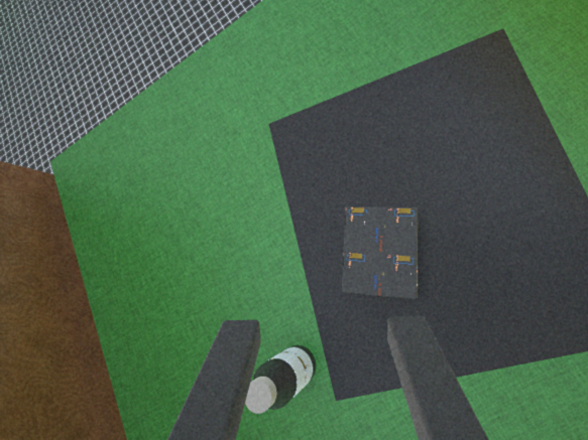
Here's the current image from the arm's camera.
Query: Check whether the box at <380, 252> sits less than 0.7 m away from the jaw tips.
Result: Yep
Query: Estimate how far the bottle sits to the left or right of the gripper tips. No need to be exact. Reply in plain English.
Result: In the left-right direction, the bottle is displaced from the claw by 0.04 m left.
Query: gripper pushed 0.09 m where it points... still short of the bottle?
Result: Yep
Query: How far is the spot at <568, 175> from where the fingertips are? No need to be exact. Reply in plain English.
Result: The straight-line distance between the gripper tips and the spot at <568, 175> is 0.41 m.
Query: From the wrist camera's point of view, how high or low is the bottle relative to the gripper's aim? No need to be exact. Reply in plain English.
Result: The tool-frame vertical offset from the gripper line to the bottle comes out to 0.20 m down.
